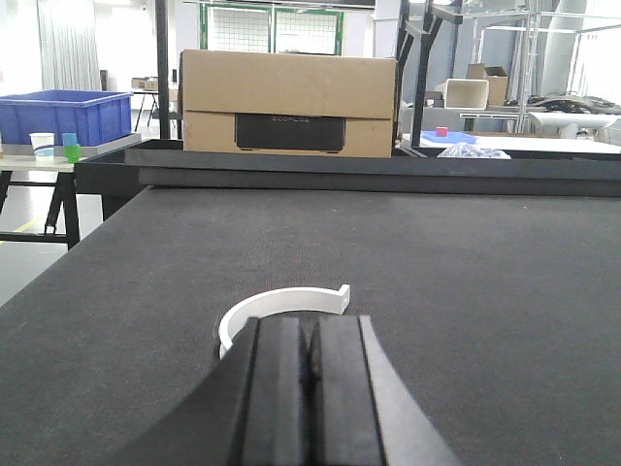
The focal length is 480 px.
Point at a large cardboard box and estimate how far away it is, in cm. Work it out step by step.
Pixel: (288, 102)
Opposite edges: (180, 100), (393, 108)
Span in the image = √((393 − 180)² + (108 − 100)²) = 213 px
True span ≈ 47.4 cm
Distance = focal length × true span ÷ span in the image = 480 × 47.4 ÷ 213 = 106.8 cm
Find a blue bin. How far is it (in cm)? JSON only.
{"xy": [63, 116], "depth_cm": 150.6}
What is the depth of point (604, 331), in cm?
48.6
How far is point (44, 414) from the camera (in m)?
0.349
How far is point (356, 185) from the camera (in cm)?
108.0
